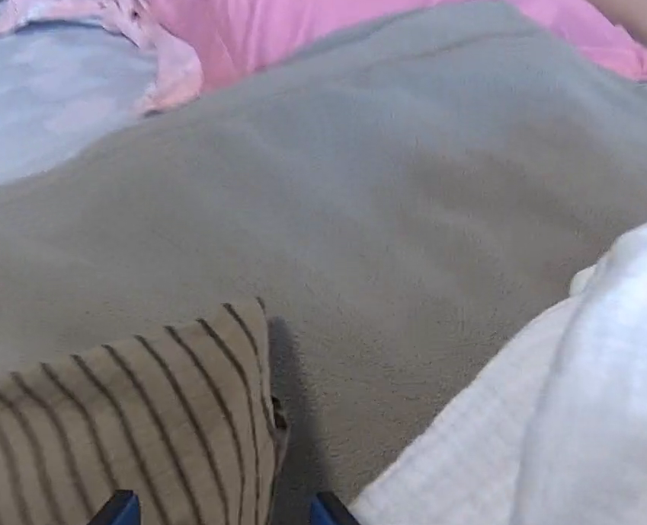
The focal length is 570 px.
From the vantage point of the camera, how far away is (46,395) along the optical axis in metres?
0.193

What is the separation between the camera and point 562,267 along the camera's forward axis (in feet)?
0.819

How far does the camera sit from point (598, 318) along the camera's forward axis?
5.47 inches

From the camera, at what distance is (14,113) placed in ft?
1.766

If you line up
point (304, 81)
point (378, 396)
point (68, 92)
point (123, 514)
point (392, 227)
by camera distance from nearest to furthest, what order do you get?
point (123, 514), point (378, 396), point (392, 227), point (304, 81), point (68, 92)

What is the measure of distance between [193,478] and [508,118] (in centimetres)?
26.2

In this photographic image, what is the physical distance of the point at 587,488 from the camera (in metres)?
0.115

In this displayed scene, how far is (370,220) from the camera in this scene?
26.5cm

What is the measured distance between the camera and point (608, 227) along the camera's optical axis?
269mm

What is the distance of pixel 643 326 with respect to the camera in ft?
0.428

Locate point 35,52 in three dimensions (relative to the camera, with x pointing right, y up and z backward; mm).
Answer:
(-375, 308, -679)

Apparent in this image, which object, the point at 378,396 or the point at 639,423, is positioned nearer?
the point at 639,423

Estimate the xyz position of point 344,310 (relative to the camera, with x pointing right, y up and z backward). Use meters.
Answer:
(0.008, -0.019, -0.229)

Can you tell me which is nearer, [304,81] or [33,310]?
[33,310]

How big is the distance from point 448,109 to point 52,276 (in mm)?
231

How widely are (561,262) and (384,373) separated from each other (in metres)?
0.107

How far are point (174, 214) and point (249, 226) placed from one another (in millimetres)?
37

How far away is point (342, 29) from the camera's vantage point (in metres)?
0.405

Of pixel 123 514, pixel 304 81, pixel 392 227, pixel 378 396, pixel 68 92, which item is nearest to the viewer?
pixel 123 514

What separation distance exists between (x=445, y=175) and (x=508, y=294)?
78mm

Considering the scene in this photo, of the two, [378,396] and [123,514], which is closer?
[123,514]

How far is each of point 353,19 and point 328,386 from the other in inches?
12.26

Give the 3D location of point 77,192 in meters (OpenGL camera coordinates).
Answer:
(-0.127, 0.041, -0.280)
